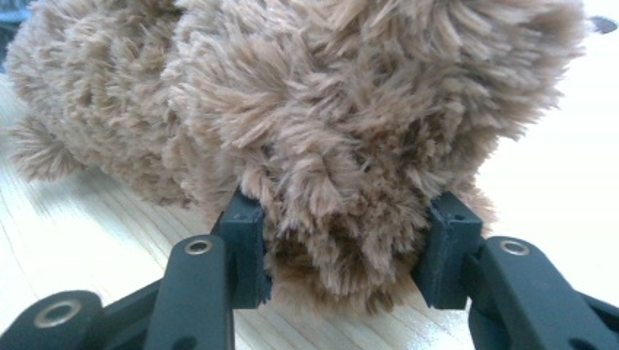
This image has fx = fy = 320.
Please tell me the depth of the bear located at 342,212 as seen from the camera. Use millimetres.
Approx. 78 mm.
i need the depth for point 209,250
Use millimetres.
Approx. 68 mm.
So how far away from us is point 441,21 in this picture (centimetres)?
Approx. 6.5 cm.
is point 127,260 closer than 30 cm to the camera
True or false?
True.
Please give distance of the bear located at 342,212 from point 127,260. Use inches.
Approx. 5.1 in.
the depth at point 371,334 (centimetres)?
Approx. 11.7 cm.
